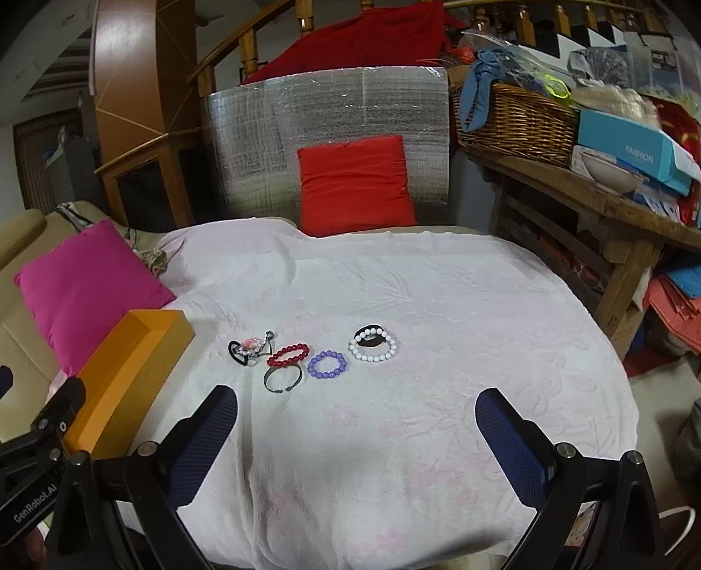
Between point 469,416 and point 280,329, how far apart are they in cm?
34.7

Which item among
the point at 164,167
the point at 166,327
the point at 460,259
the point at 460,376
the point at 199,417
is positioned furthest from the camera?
the point at 164,167

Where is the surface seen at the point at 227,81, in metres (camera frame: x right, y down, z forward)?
(-0.539, -0.903, 0.944)

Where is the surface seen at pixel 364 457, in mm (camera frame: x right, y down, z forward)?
(16, 202, 295)

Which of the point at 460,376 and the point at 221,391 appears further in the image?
the point at 460,376

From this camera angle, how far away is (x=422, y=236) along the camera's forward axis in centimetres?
80.1

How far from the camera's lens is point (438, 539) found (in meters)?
0.201

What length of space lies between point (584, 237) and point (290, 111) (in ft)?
3.720

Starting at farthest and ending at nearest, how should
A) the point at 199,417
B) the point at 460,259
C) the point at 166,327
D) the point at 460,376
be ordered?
the point at 460,259
the point at 166,327
the point at 460,376
the point at 199,417

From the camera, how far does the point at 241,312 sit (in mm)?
565

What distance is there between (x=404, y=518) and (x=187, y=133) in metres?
1.310

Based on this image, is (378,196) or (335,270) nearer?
(335,270)

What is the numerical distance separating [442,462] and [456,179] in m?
1.134

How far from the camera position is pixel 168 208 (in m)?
0.958

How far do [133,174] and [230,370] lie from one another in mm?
1000

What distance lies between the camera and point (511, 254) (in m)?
0.670

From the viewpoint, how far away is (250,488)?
10.45 inches

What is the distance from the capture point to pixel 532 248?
1.001 metres

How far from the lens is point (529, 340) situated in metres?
0.414

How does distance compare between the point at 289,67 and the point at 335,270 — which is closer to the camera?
the point at 335,270

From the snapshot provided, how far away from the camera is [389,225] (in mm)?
960

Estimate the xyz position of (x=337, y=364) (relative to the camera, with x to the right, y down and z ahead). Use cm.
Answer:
(-2.0, 11.9, 42.3)

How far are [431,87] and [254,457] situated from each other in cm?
119.9
